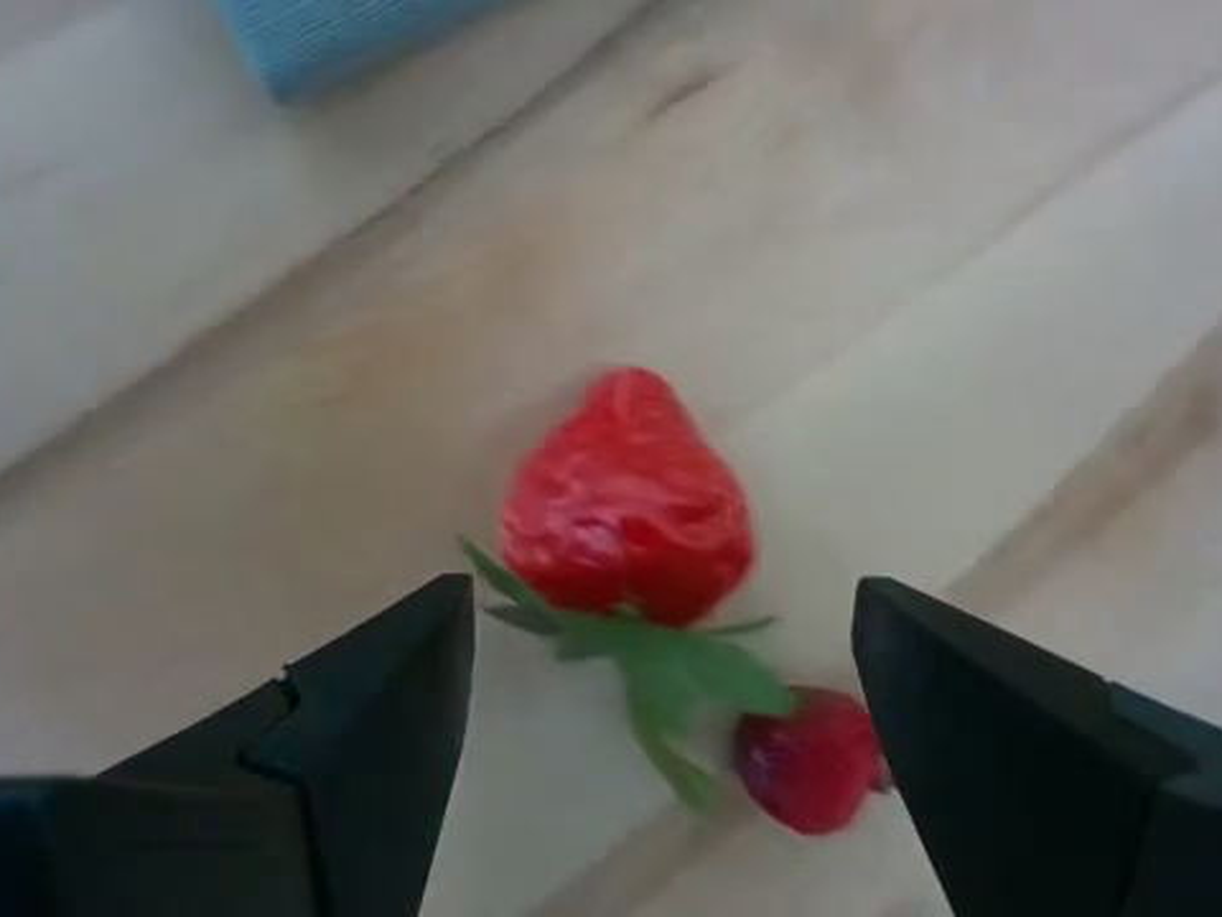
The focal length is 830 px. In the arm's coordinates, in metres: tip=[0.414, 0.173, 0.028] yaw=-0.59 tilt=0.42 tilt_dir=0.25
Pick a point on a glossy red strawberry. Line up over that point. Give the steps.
Glossy red strawberry: at (627, 500)
Spot straight below the gripper: (668, 609)
Gap right in the image ≈ -0.009 m
Gap up in the image ≈ 0.016 m
Image right, in the arm's axes = (cos(yaw), sin(yaw)) = (cos(-0.59), sin(-0.59)) = (0.831, -0.556)
Image up, in the arm's axes = (-sin(yaw), cos(yaw)) = (0.556, 0.831)
Move = gap right × image right + gap up × image up = -0.009 × (0.831, -0.556) + 0.016 × (0.556, 0.831) = (0.001, 0.018) m
New position = tip + move = (0.414, 0.173) + (0.001, 0.018) = (0.415, 0.191) m
Distance to move = √(0.001² + 0.018²) = 0.018 m
Lined up before moving (within 0.02 m)? 0.018 < 0.02, so yes
